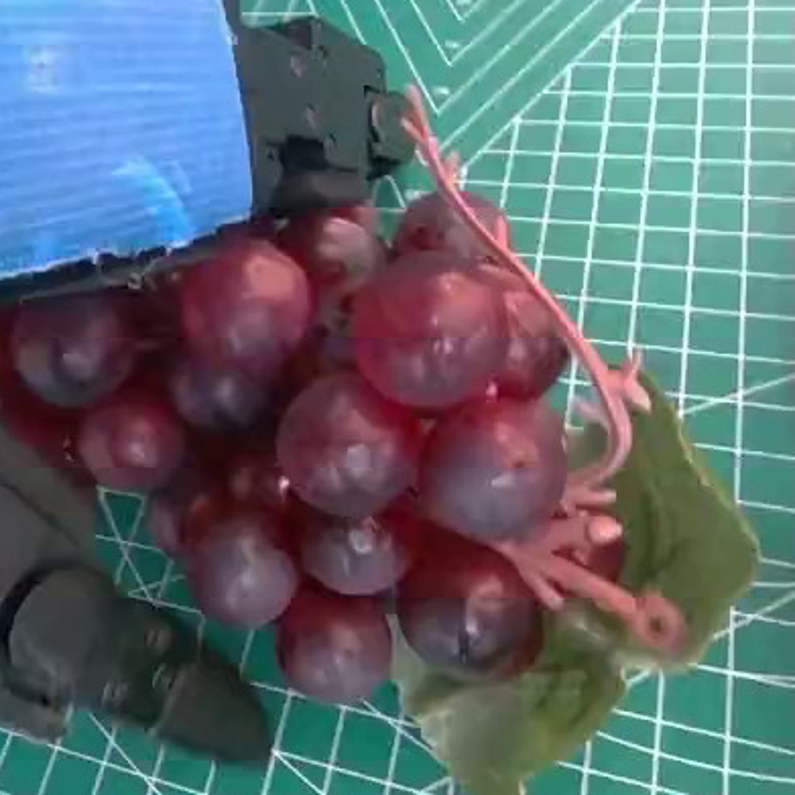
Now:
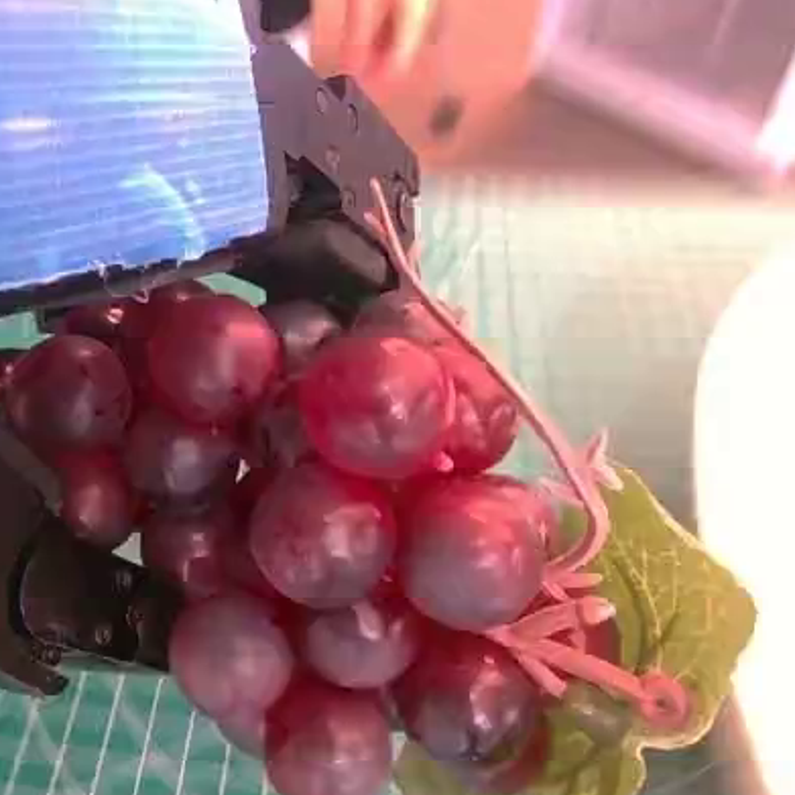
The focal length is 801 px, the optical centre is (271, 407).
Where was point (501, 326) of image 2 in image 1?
[739, 5]
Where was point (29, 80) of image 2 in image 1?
moved
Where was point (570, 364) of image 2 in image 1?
out of view
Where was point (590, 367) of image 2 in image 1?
out of view
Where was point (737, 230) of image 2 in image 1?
out of view
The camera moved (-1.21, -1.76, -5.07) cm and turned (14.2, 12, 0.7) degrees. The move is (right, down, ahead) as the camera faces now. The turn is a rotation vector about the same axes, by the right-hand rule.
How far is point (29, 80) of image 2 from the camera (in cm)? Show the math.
Match in image 1: it moved, so can't triangulate
Estimated depth ≈ 6.0 cm
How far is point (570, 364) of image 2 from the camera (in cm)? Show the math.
Match in image 1: out of view, so can't triangulate
Estimated depth ≈ 26.3 cm
